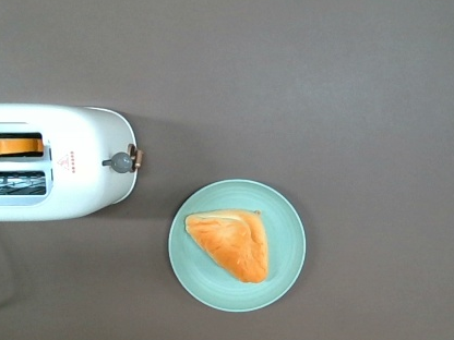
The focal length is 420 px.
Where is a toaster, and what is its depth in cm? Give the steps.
Position in the image: (79, 167)
Opposite edges: (22, 105), (22, 220)
Apparent span = 220 - 105 = 115 px
Physical span ~ 12.6 cm
Distance = focal length * physical span / apparent span = 420 * 12.6 / 115 = 46.0 cm
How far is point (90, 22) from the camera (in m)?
0.582
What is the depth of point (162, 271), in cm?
63.7
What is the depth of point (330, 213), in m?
0.629
